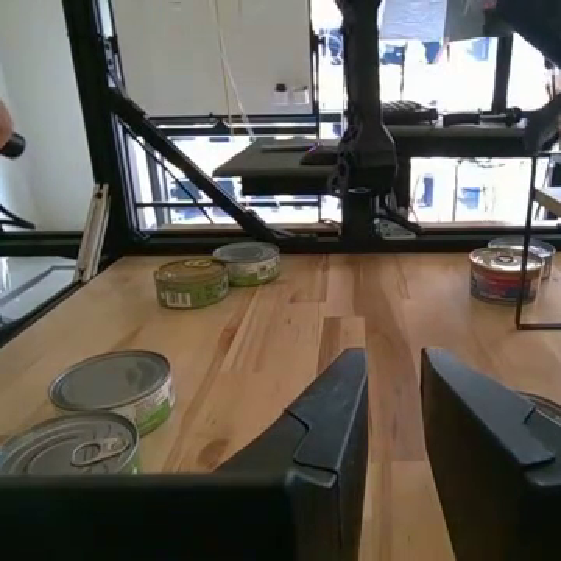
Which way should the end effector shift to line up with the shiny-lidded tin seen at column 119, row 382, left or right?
left
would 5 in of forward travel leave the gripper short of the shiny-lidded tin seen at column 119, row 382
yep
